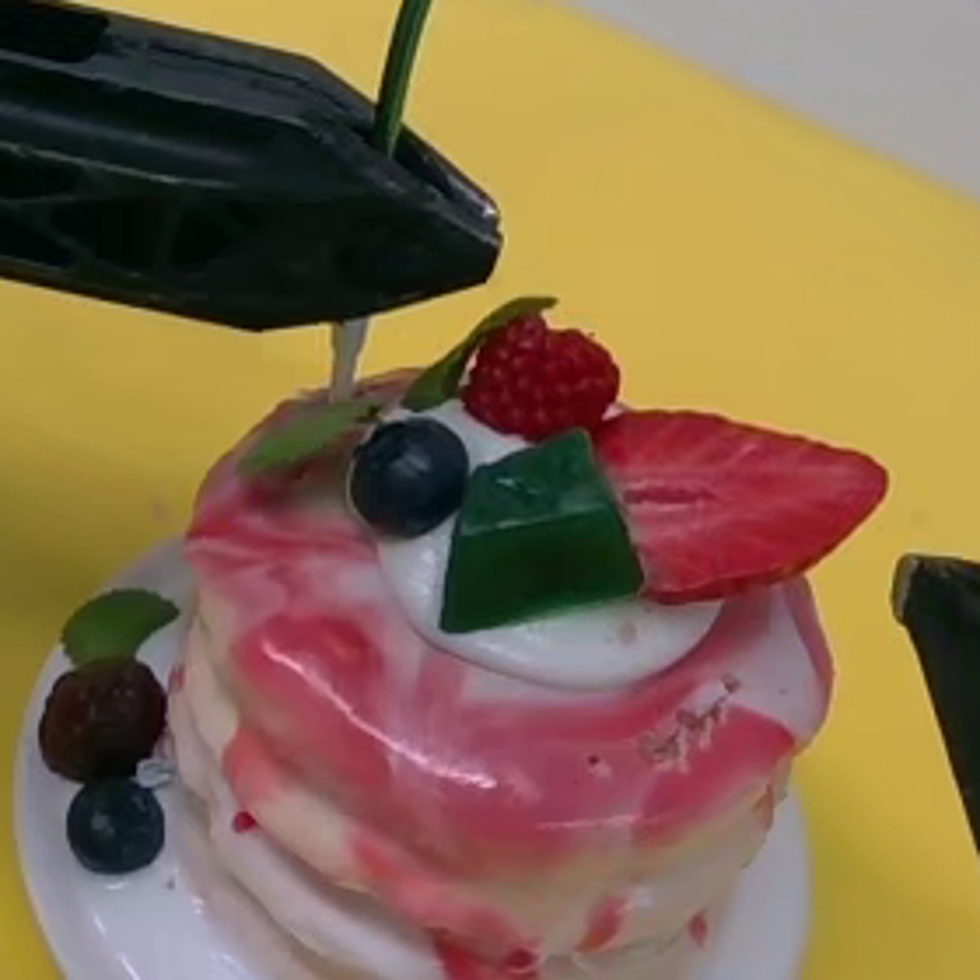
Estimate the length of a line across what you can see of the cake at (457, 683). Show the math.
Physical size ~ 8.1 cm
Edge pixels: (188, 556), (767, 829)
Size in the image = sqrt((767 - 188)**2 + (829 - 556)**2) = 640 px
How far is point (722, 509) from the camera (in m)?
0.16
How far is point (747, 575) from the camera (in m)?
0.16
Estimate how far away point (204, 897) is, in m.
0.19
